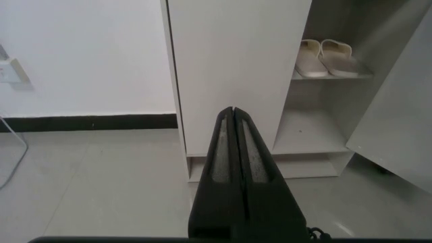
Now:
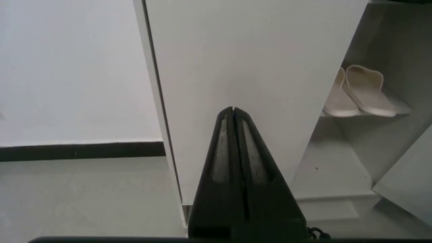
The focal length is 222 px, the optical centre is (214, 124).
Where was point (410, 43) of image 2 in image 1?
[371, 21]
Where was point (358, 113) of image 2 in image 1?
[328, 75]
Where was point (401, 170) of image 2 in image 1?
[365, 123]
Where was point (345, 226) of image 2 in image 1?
[326, 182]
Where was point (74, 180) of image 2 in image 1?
[93, 146]
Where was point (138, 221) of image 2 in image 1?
[149, 177]
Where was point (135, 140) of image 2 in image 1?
[145, 112]
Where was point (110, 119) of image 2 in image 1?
[125, 92]
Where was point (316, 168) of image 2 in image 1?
[300, 130]
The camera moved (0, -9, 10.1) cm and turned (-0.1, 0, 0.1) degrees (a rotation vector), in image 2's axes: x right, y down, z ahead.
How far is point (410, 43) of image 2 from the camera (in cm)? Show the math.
In image 1: (371, 21)
Lens distortion: small
With the camera's turn undone = (371, 21) rotated by (0.1, 0, -0.1) degrees = (371, 20)
Disparity in x = 371 − 410 = -39 px
Pixels from centre = 371 − 214 = 157 px
Depth = (focal length × move right − pixels from centre × move ahead) / disparity = (222 × 0 − 157 × 10.1) / (-39) = (0 − 1585.7) / (-39) = -1585.7 / (-39) = 40.7 cm
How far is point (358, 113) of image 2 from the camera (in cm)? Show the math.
In image 1: (328, 75)
Lens distortion: small
With the camera's turn undone = (328, 75) rotated by (0.1, 0, -0.1) degrees = (328, 74)
Disparity in y = 74 − 113 = -39 px
Pixels from centre = 74 − 124 = -50 px
Depth = (focal length × move down − pixels from centre × move ahead) / disparity = (222 × (-9) − (-50) × 10.1) / (-39) = (-1998 − (-505)) / (-39) = -1493 / (-39) = 38.3 cm
